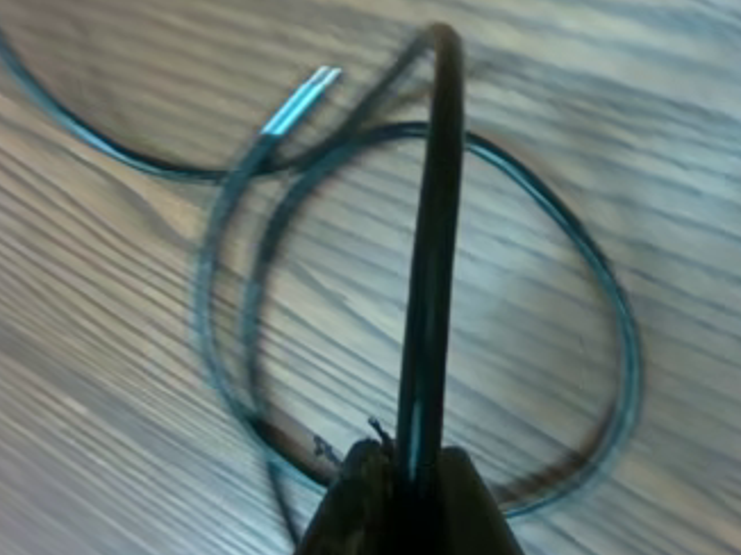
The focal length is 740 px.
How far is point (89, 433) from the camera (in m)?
0.256
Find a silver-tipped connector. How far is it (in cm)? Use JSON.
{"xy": [301, 103], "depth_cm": 23.5}
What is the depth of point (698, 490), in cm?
21.1
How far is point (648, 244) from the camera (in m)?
0.212
